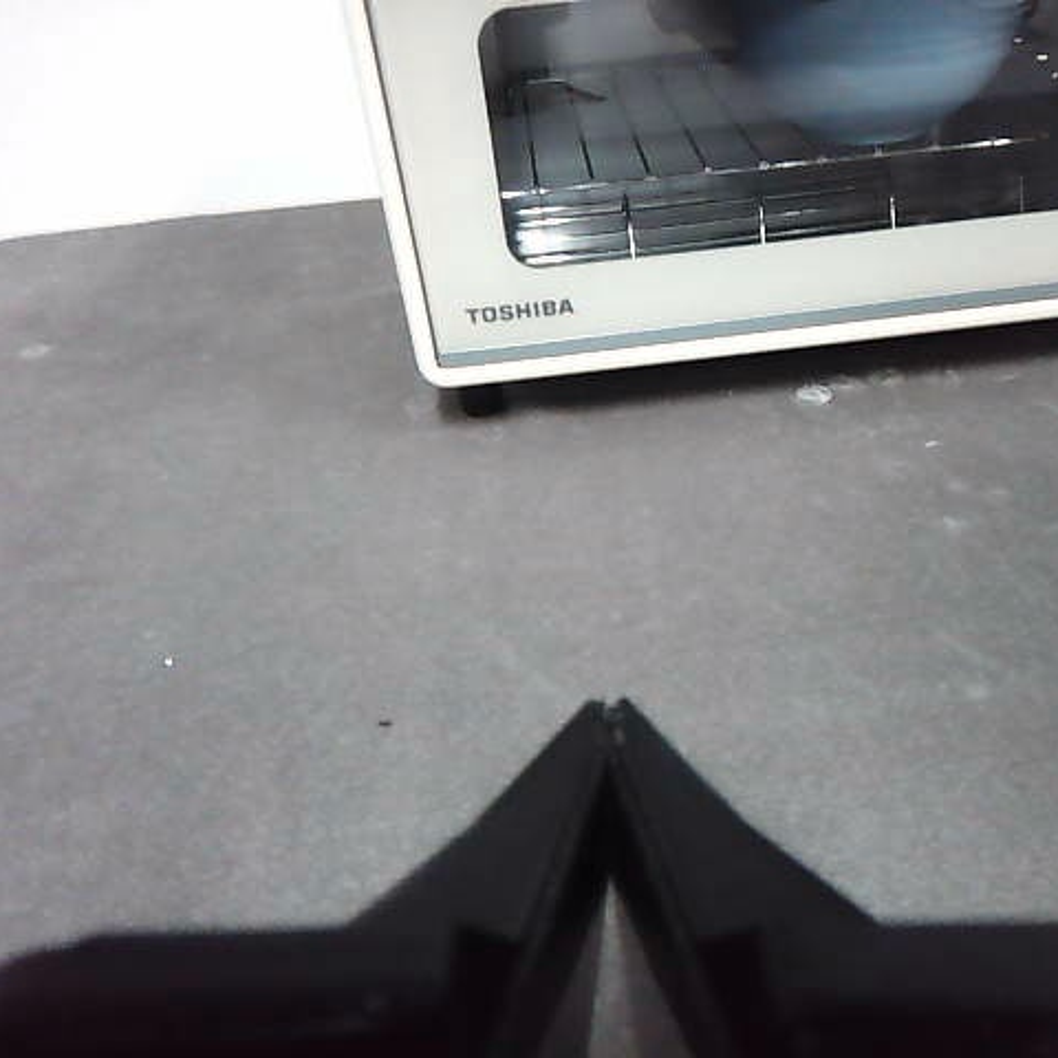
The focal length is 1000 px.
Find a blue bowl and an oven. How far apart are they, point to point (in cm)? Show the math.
Blue bowl: at (862, 71), depth ≈ 36.4 cm
Oven: at (646, 197), depth ≈ 37.5 cm
Offset across the image ≈ 8.8 cm
Depth offset = 37.5 - 36.4 = 1.1 cm
Distance = sqrt(offset across the image^2 + depth offset^2) = sqrt(8.8^2 + 1.1^2) = 8.9 cm
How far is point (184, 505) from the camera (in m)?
0.389
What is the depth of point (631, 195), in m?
0.374
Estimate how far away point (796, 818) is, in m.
0.249
